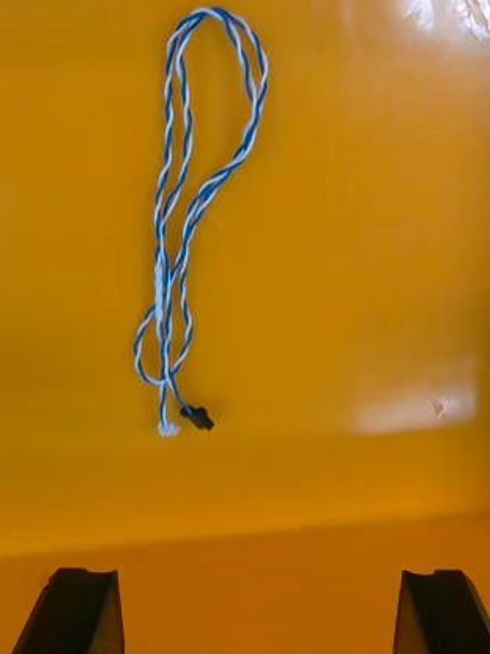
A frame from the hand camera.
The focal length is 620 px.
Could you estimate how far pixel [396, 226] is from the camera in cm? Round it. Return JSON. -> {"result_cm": 23}
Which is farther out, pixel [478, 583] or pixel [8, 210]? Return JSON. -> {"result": "pixel [478, 583]"}
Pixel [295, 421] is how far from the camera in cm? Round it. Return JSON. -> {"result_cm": 26}
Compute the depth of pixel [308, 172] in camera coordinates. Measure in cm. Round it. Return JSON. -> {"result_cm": 22}
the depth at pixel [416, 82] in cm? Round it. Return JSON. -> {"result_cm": 21}
